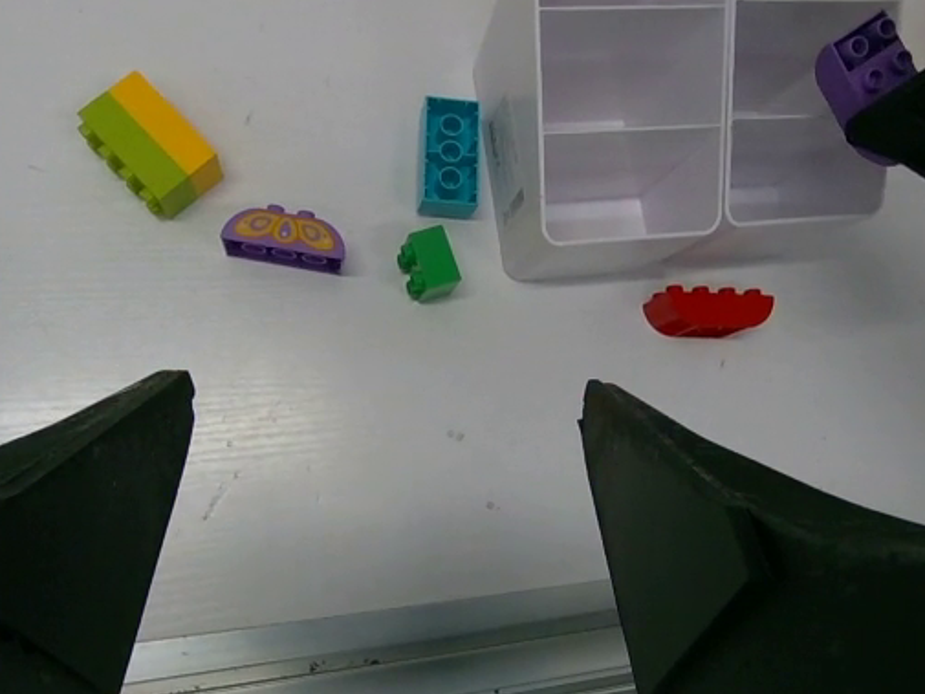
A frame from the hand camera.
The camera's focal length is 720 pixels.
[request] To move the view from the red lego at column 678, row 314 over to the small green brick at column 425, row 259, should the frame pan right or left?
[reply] left
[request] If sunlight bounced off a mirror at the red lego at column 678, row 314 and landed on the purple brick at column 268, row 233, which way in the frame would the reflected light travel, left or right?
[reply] left
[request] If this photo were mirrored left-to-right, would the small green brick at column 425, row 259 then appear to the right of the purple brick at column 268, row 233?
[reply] no
